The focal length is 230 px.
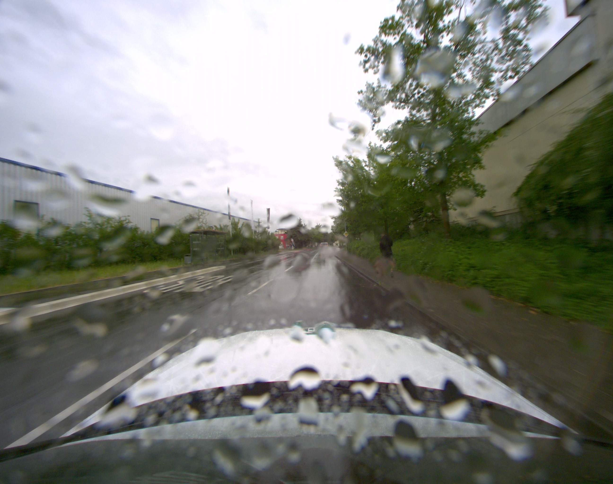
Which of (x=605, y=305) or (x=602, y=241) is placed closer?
(x=605, y=305)

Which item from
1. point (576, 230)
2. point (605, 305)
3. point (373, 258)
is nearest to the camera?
point (605, 305)

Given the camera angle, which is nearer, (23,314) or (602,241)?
(23,314)

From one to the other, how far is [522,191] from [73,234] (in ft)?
61.2

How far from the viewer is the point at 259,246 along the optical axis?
111 feet

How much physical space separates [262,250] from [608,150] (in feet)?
122

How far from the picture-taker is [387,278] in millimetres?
8846

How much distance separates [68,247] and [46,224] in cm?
472

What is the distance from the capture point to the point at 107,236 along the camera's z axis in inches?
489

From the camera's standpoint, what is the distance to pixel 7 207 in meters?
11.5

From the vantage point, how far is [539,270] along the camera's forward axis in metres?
4.85

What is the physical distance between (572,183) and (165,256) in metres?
20.1

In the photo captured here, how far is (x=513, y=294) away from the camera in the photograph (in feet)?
15.9

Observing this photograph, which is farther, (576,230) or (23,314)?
(576,230)

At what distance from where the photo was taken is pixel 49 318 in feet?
18.9

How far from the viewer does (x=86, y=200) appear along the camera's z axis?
15070mm

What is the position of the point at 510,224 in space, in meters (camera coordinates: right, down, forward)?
(9.00, -0.72, 10.37)

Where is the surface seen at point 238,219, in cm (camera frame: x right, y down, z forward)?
(-933, -266, 2966)

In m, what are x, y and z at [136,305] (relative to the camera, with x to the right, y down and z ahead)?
(-10.62, 3.93, 13.98)

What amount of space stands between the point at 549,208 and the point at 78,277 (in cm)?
1658

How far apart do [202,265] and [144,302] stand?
13.2 feet

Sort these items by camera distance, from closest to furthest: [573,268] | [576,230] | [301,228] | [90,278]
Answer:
[573,268], [576,230], [90,278], [301,228]

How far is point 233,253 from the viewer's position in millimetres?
27032
